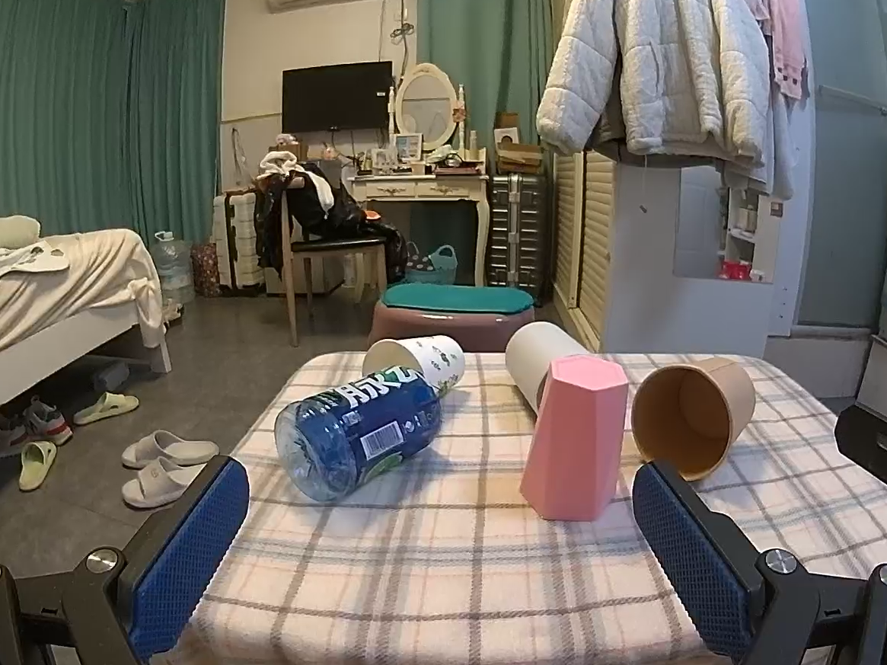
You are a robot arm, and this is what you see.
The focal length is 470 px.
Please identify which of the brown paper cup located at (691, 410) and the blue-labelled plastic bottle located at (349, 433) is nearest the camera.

The blue-labelled plastic bottle, by the look of it.

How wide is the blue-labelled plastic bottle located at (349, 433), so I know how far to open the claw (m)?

Around 0.067 m across.

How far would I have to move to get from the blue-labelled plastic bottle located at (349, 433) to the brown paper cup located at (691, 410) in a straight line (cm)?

Roughly 28.5 cm.

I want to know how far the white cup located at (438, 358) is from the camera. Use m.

I'd say 0.416 m.

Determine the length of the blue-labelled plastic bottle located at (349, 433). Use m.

Somewhere around 0.123 m.

